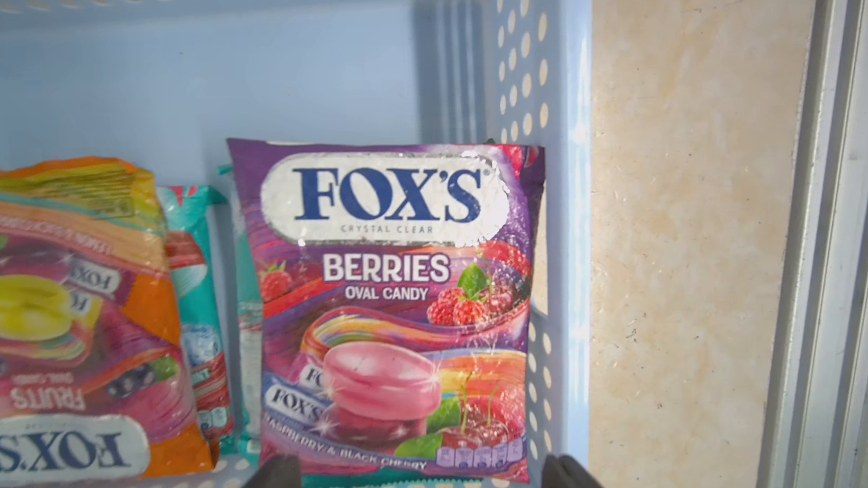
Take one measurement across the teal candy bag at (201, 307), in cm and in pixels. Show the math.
Physical size ≈ 13.3 cm
Edge pixels: (190, 186), (214, 445)
Size in the image = √((214 - 190)² + (445 - 186)²) = 260 px
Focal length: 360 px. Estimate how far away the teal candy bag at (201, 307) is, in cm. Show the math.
Depth = focal length × physical size / size in the image = 360 × 13.3 / 260 = 18.4 cm
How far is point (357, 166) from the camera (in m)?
0.140
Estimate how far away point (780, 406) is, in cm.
23.8
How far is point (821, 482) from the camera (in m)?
0.248
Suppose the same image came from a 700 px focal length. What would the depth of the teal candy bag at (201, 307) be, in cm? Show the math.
Depth = focal length × physical size / size in the image = 700 × 13.3 / 260 = 35.8 cm
